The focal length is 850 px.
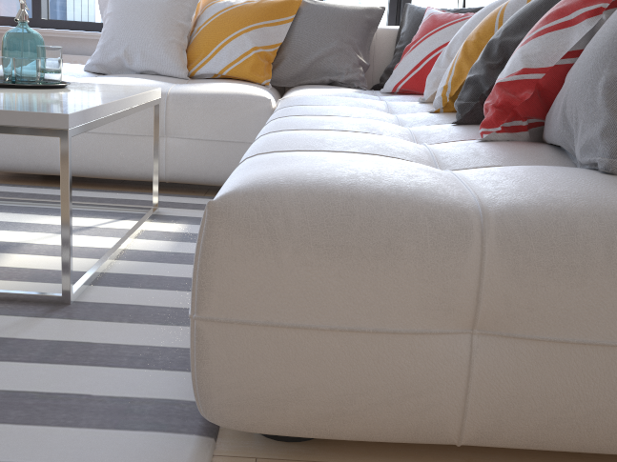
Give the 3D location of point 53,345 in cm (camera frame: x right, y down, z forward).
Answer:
(-51, 23, 169)

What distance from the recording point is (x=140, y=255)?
7.87 ft

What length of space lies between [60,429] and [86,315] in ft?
1.84

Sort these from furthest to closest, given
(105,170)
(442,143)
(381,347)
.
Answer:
(105,170) > (442,143) > (381,347)

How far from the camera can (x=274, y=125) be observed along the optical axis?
7.22 ft

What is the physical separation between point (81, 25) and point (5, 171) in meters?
2.23

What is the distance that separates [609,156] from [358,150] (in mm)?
480

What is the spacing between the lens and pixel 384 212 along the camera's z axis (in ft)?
3.97

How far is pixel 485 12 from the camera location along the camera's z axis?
9.86ft

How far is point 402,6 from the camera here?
531 cm

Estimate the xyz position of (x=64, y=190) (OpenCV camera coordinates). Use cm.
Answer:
(-54, -9, 188)

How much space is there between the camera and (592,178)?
1394 millimetres

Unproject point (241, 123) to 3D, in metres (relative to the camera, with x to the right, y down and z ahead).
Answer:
(-0.26, -0.42, 3.30)

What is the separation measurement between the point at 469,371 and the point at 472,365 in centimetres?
1

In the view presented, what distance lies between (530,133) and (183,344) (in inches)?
36.3

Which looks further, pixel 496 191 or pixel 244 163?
pixel 244 163

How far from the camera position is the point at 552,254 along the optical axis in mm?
1199

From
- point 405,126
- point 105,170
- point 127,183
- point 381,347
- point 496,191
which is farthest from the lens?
point 127,183

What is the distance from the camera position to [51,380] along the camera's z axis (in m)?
1.51

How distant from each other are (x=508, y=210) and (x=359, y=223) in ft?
0.74

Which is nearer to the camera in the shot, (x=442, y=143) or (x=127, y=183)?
(x=442, y=143)

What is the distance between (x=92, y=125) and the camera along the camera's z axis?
205 cm

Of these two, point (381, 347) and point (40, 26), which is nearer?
point (381, 347)
